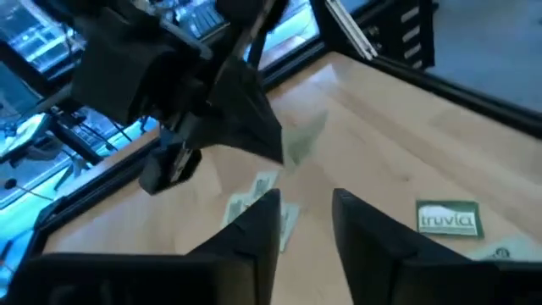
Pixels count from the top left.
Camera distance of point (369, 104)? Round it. roughly 42 centimeters
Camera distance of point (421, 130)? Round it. roughly 35 centimeters
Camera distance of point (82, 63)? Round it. roughly 15 centimeters
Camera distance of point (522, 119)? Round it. roughly 30 centimeters
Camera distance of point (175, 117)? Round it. roughly 20 centimeters
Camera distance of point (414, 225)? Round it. roughly 27 centimeters
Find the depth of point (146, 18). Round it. roughly 16 centimeters
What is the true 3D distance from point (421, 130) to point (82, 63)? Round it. roughly 35 centimeters
